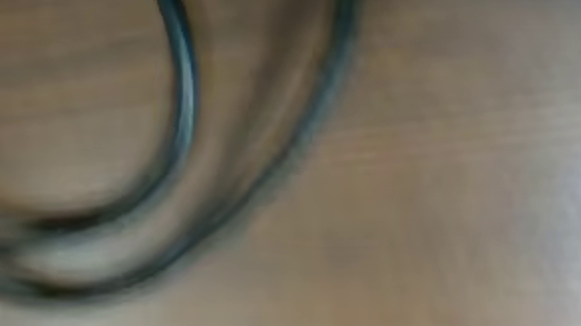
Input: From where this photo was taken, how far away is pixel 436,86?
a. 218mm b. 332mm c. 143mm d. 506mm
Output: c.
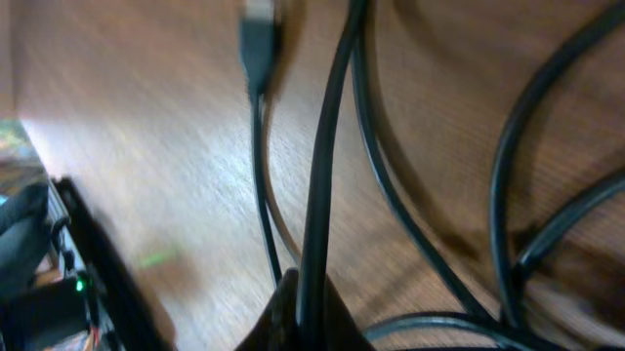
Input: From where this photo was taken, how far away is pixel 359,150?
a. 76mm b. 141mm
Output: b.
